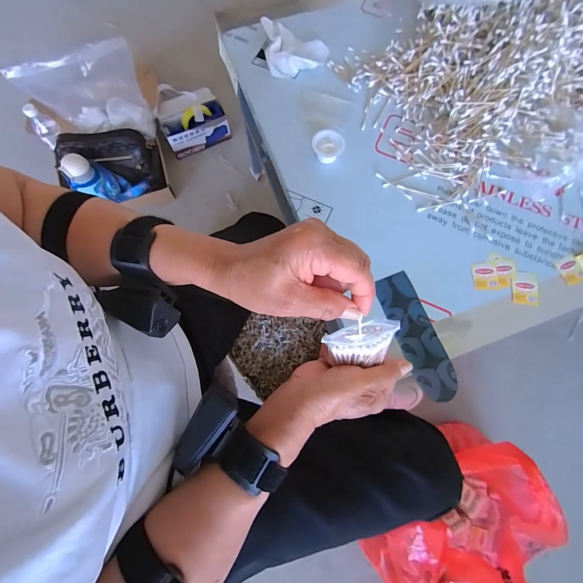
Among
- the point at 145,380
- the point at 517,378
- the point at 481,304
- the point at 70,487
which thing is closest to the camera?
the point at 70,487

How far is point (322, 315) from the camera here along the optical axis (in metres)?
0.215

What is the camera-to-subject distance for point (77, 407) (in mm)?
161

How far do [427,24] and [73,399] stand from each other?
774 millimetres

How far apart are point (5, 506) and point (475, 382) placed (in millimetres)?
1041

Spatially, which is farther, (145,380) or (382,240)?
(382,240)

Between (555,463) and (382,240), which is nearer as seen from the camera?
(382,240)

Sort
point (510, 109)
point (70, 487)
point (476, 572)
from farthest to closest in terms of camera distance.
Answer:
point (476, 572)
point (510, 109)
point (70, 487)

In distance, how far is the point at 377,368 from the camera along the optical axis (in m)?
0.287

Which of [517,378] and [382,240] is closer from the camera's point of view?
[382,240]

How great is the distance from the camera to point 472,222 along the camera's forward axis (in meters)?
0.496

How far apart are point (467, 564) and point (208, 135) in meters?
1.281

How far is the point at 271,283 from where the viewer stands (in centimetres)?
20.2

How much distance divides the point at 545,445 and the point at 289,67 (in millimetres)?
1138

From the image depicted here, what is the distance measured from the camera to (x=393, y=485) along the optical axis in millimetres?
357

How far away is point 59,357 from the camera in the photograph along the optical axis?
161 mm

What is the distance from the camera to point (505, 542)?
2.150ft

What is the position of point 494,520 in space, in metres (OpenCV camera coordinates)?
(0.450, 0.508, 0.667)

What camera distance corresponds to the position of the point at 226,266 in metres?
0.221

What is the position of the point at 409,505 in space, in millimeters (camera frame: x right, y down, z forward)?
(138, 250, 352)

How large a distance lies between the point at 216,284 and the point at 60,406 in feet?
0.373

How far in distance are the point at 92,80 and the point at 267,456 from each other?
0.990 m

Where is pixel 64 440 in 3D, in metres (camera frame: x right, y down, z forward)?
(-0.111, 0.073, 0.147)
